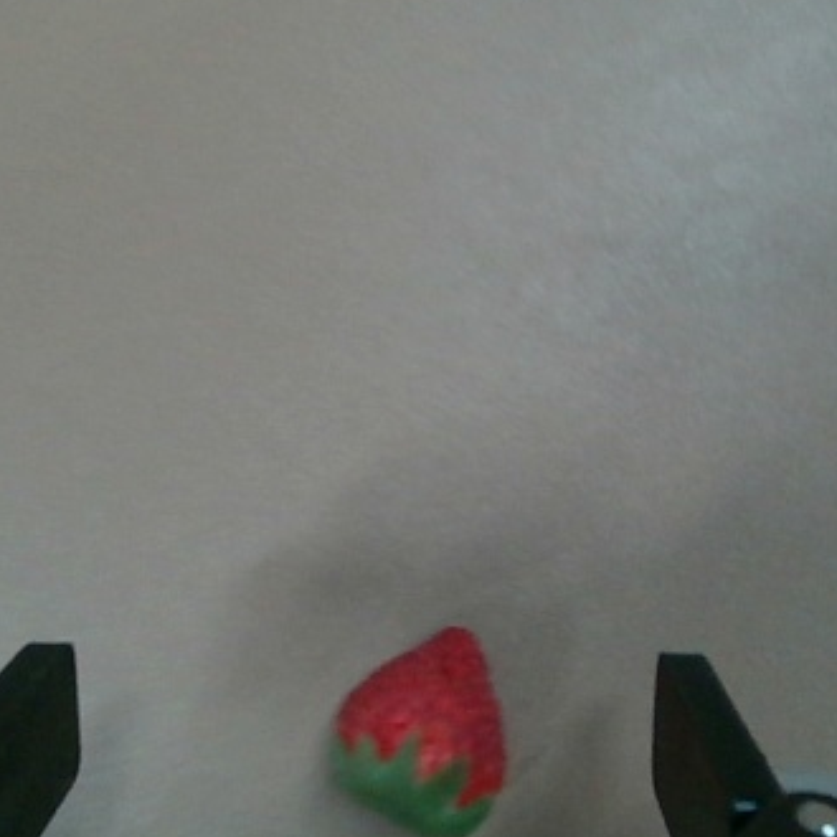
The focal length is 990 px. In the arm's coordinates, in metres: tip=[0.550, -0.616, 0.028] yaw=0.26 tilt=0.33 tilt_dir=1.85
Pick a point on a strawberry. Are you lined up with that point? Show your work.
Strawberry: at (417, 746)
Going straight down, the gripper lands at: (374, 697)
Offset right in the picture ≈ 0.007 m
Offset up in the picture ≈ -0.008 m
Picture right, in the arm's axes = (cos(yaw), sin(yaw)) = (cos(0.26), sin(0.26)) = (0.966, 0.257)
Picture up, in the arm's axes = (-sin(yaw), cos(yaw)) = (-0.257, 0.966)
Move = offset right × picture right + offset up × picture up = 0.007 × (0.966, 0.257) + (-0.008) × (-0.257, 0.966) = (0.009, -0.006) m
Goal = tip + move = (0.550, -0.616) + (0.009, -0.006) = (0.559, -0.622) m
Length of the move = √(0.009² + (-0.006)²) = 0.011 m
Lined up (within 0.02 m)? 0.011 < 0.02, so yes
